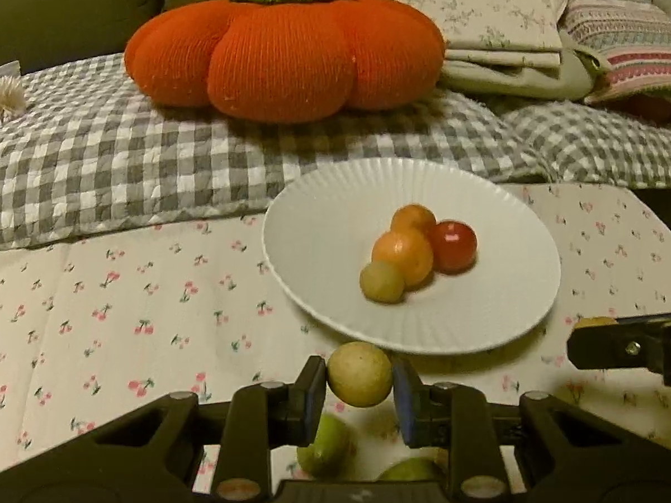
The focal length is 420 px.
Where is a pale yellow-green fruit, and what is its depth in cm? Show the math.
Position in the image: (360, 378)
Opposite edges: (359, 341), (359, 407)
Apparent size = 407 - 341 = 66 px
True size ~ 2.5 cm
Distance = focal length * true size / apparent size = 420 * 2.5 / 66 = 15.9 cm
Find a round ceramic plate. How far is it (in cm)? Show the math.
Position in the image: (324, 224)
Opposite edges: (265, 219), (557, 292)
Apparent size = sqrt((557 - 265)**2 + (292 - 219)**2) = 301 px
True size ~ 20.5 cm
Distance = focal length * true size / apparent size = 420 * 20.5 / 301 = 28.6 cm
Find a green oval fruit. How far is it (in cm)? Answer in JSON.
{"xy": [326, 454], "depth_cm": 18.5}
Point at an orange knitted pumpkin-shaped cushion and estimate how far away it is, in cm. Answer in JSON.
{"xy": [308, 56], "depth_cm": 31.2}
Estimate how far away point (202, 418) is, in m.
0.095
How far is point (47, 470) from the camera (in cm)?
5.1
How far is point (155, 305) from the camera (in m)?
0.267
